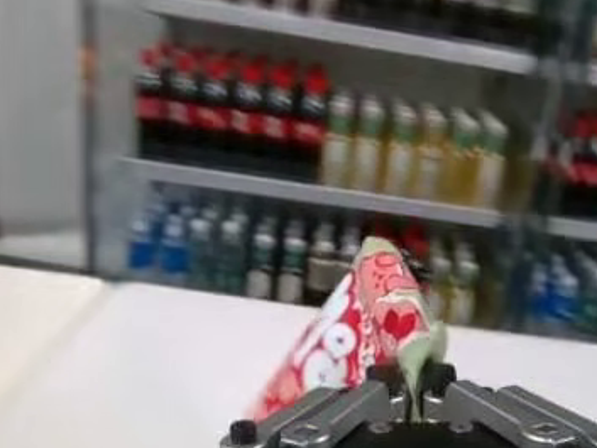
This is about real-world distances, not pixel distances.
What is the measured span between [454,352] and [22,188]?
1.89 m

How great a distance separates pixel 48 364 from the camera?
0.48 meters

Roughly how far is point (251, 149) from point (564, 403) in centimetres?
96.7

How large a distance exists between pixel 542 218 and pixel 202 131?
0.80 meters

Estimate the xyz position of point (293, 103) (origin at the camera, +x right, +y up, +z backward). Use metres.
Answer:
(-0.008, 0.272, -1.289)

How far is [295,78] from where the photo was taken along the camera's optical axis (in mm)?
1308

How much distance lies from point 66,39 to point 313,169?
103.1 cm

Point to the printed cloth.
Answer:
(357, 327)

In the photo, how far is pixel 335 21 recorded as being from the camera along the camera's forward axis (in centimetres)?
123.5

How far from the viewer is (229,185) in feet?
4.32

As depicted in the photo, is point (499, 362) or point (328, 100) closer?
point (499, 362)

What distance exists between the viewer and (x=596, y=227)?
49.77 inches

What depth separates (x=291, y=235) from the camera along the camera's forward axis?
4.635 feet

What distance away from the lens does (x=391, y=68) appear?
1519 millimetres

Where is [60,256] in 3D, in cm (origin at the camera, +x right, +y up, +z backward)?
(-83.2, -11.5, -209.6)

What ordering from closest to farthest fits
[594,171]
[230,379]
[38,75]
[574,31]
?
[230,379]
[574,31]
[594,171]
[38,75]

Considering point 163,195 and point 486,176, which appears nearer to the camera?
point 486,176

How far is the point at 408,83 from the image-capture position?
5.007ft
